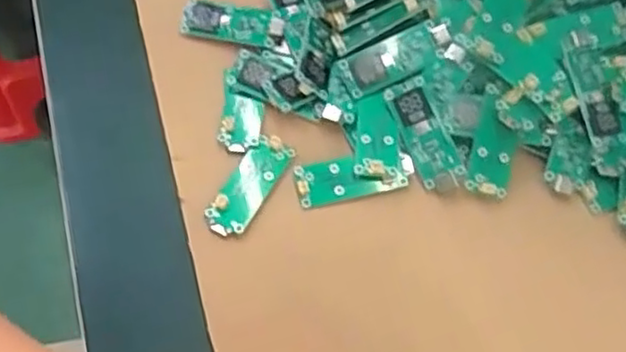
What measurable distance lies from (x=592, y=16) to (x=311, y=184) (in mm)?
147

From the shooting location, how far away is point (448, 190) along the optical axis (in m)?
0.293

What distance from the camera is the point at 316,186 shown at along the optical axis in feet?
0.963

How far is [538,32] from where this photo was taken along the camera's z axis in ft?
0.978

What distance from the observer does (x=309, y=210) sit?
0.965ft

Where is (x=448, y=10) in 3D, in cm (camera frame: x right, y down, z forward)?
(6.3, -7.7, 31.4)

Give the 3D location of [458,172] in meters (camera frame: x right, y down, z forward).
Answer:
(0.063, -0.001, 0.293)

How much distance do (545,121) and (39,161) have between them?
3.301 ft

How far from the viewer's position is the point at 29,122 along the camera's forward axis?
42.72 inches

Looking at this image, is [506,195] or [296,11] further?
[296,11]

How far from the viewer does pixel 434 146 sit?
29.6cm

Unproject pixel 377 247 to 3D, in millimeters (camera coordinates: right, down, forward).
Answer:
(29, 32, 300)

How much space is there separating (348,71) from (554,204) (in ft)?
0.358

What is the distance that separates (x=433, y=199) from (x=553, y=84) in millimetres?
71

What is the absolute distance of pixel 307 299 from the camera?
30.2 centimetres

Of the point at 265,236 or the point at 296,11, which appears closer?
the point at 265,236

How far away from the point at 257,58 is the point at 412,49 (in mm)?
73

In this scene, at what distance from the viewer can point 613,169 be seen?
29.4 cm

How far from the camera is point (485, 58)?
0.293 m

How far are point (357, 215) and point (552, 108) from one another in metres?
0.095
